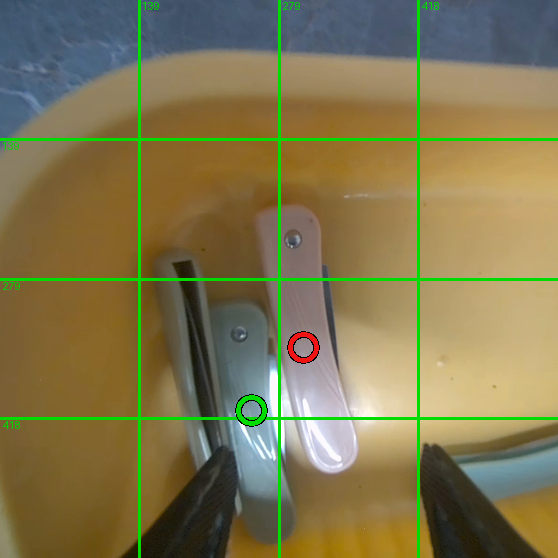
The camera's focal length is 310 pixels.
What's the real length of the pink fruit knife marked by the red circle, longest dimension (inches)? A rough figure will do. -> Probably 4in.
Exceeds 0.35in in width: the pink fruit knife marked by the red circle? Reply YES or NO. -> YES
